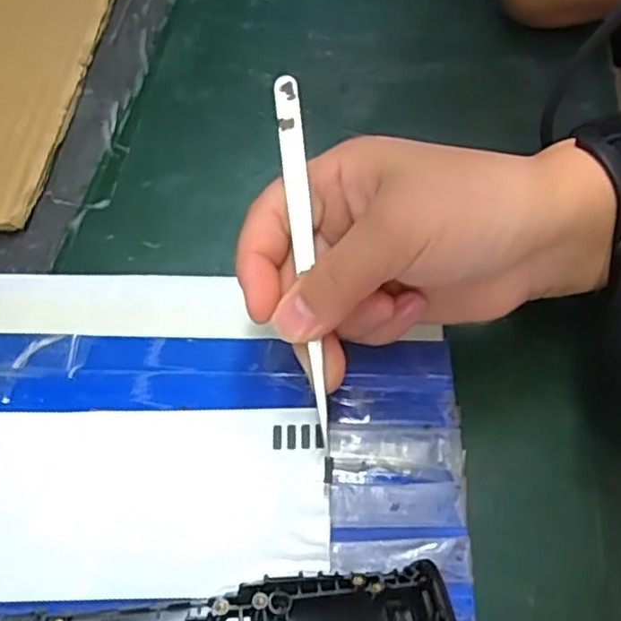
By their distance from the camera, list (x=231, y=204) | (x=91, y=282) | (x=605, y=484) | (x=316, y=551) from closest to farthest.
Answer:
(x=316, y=551)
(x=605, y=484)
(x=91, y=282)
(x=231, y=204)

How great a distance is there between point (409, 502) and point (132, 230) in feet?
0.573

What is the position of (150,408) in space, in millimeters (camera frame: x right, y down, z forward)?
(-60, 37, 257)

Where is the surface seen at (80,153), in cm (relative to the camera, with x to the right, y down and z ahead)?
(-11.6, -7.9, 34.3)

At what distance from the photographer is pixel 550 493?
25.0 centimetres

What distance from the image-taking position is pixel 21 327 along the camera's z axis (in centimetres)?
27.9

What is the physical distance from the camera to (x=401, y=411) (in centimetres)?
25.8

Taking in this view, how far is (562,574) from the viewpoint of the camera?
0.234 m

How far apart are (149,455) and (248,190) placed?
141 mm

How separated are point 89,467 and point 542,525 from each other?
0.164 meters

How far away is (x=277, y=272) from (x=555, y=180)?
99 millimetres

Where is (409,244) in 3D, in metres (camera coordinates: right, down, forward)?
(0.030, -0.021, 0.210)

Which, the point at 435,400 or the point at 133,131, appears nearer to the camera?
the point at 435,400

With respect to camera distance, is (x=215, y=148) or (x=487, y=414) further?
(x=215, y=148)

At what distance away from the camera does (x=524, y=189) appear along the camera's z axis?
0.219m

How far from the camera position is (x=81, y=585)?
224 millimetres

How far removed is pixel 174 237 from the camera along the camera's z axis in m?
0.313

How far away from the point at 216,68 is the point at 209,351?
0.186 meters

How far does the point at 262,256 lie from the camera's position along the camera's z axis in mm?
236

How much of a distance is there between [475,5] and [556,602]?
0.346 m

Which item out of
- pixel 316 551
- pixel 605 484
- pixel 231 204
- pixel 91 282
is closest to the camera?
pixel 316 551

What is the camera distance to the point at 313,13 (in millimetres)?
408
